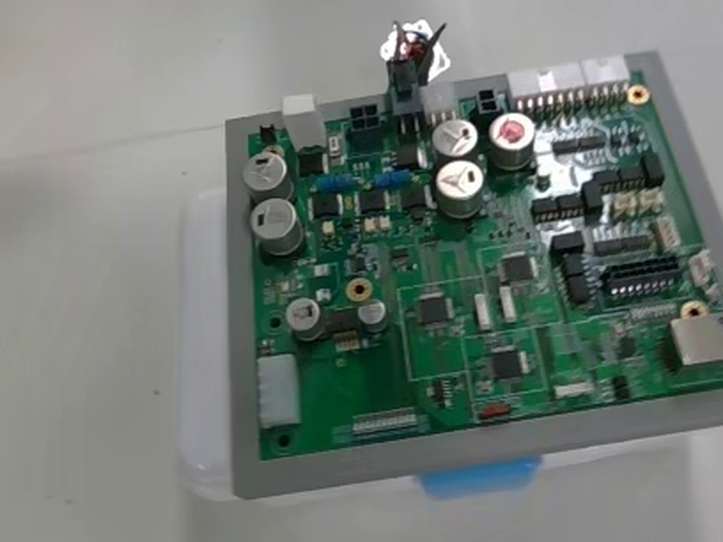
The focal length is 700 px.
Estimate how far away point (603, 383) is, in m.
0.244
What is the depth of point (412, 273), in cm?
26.8
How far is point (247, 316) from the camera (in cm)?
26.6
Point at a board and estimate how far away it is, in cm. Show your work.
Location: (541, 349)
Opposite edges: (254, 296), (699, 227)
Size in the image = sqrt((699 - 254)**2 + (296 - 227)**2) = 450 px
True size ~ 17.2 cm
Distance from the camera = focal length * true size / size in the image = 700 * 17.2 / 450 = 26.8 cm
